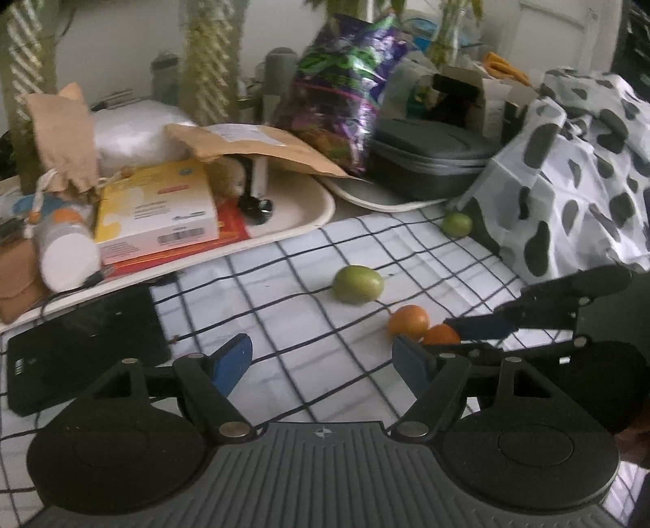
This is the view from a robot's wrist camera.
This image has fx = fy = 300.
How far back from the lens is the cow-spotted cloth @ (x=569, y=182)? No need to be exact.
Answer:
about 0.30 m
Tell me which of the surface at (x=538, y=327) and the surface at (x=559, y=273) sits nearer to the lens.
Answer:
the surface at (x=538, y=327)
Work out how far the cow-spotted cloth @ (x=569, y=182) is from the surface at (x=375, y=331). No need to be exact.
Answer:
about 0.36 m
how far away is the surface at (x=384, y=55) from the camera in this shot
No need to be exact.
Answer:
about 0.29 m
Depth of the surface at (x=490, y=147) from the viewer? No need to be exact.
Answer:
about 0.35 m
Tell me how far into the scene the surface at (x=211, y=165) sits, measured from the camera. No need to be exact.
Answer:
about 0.29 m
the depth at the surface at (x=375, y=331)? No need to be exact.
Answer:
about 0.22 m
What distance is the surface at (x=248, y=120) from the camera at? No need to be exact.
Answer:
about 0.59 m
